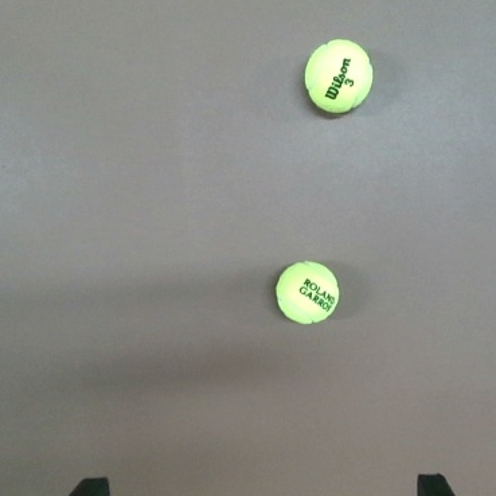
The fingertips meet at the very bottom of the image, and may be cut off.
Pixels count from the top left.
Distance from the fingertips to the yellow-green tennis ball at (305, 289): 39.4 cm.
